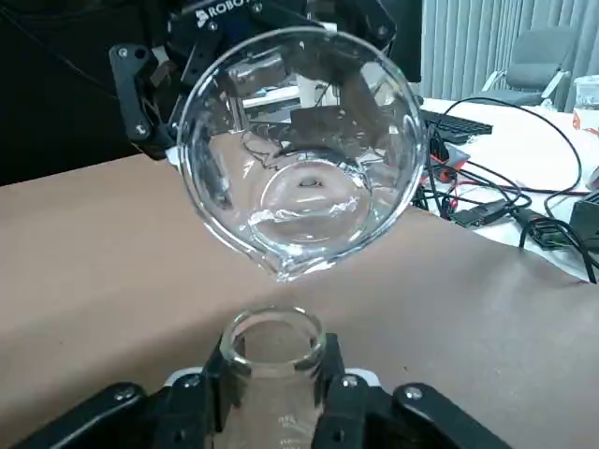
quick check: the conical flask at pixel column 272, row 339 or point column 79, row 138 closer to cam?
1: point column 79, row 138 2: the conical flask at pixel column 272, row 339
2
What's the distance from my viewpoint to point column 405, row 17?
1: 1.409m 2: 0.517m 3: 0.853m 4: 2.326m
3
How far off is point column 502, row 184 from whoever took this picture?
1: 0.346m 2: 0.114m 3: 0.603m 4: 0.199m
3
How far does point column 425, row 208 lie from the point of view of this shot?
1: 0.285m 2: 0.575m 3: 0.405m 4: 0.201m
2
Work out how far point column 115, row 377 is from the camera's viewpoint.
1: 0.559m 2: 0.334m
2
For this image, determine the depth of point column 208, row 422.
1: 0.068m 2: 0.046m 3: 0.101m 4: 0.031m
3
